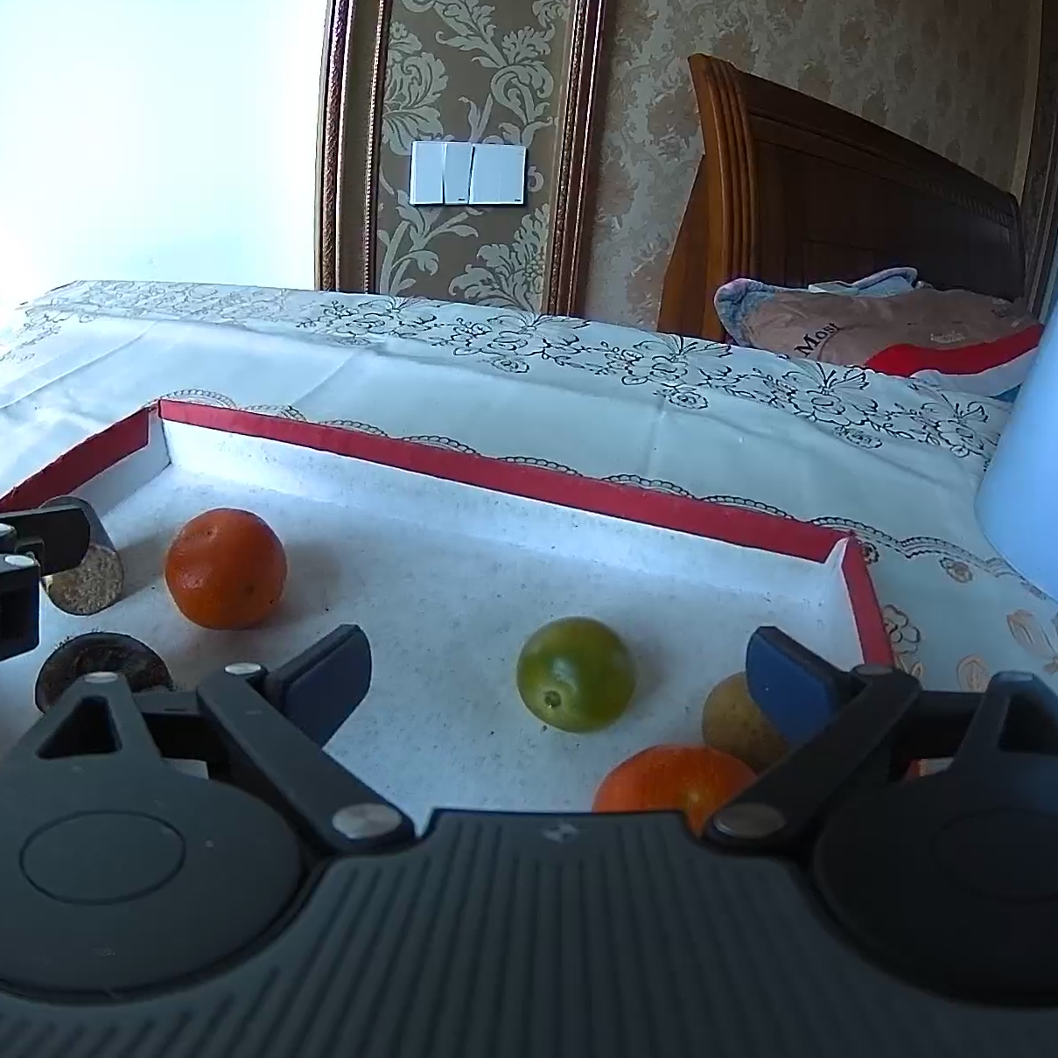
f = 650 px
Query: How far from the camera would you say the wooden headboard at (803, 191) is? A rough figure will do.
Result: Around 112 centimetres
Query: How far from the camera would you say the green fruit at (575, 672) is? A rough figure will do.
Result: Around 17 centimetres
Query: How far from the camera would you say the small tan fruit at (735, 728) is? A rough figure will do.
Result: Around 16 centimetres
